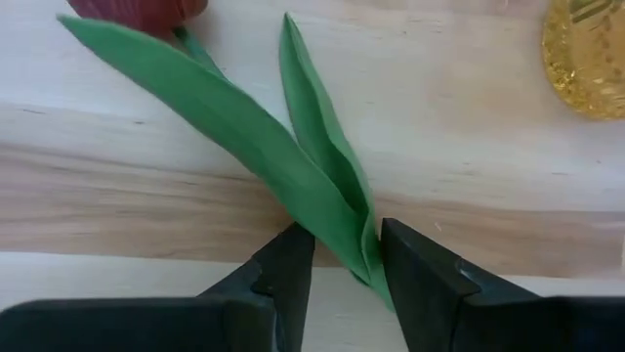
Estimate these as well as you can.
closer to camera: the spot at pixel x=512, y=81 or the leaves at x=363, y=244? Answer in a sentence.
When the spot at pixel x=512, y=81 and the leaves at x=363, y=244 are compared by distance to the camera, the closer is the leaves at x=363, y=244.

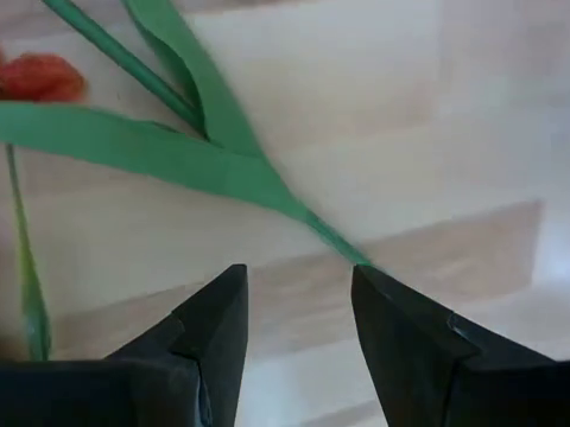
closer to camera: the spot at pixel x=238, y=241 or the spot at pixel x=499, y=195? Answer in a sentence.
When the spot at pixel x=238, y=241 and the spot at pixel x=499, y=195 are compared by distance to the camera, the closer is the spot at pixel x=238, y=241.

